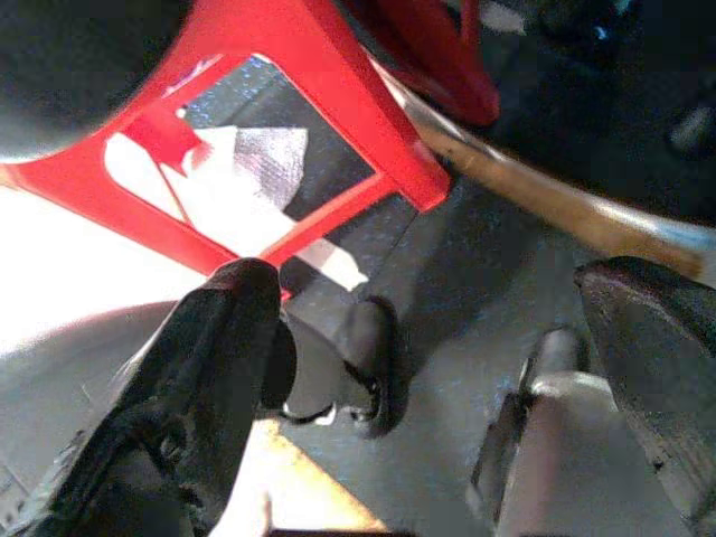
> How much distance separates the camera from the red stool at pixel [348, 99]?
Somewhere near 37.5 centimetres.
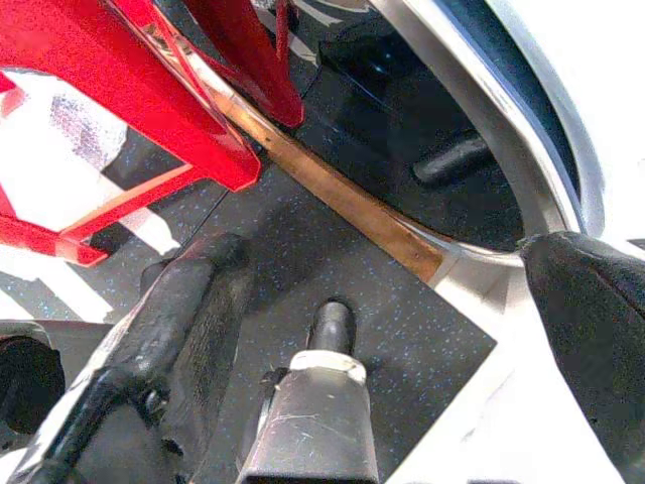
> How much distance separates the camera from the red stand at pixel [130, 111]?
Somewhere near 32.2 centimetres.
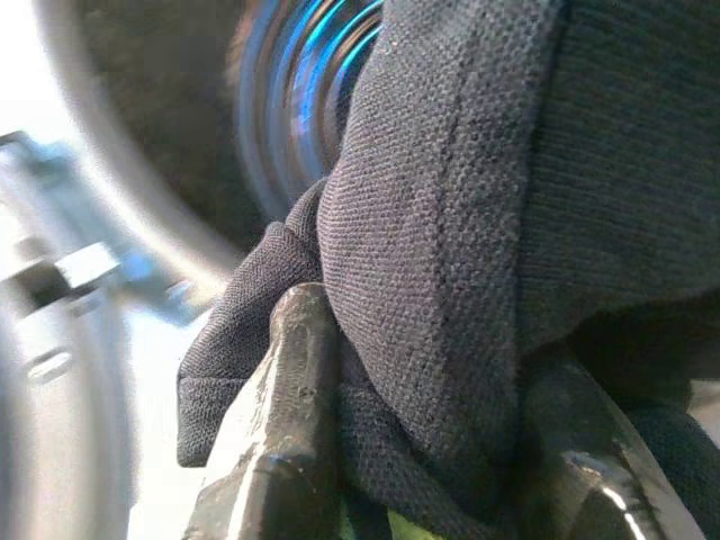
> How much distance separates the camera from point [35, 429]?
Somewhere near 19.0 centimetres.
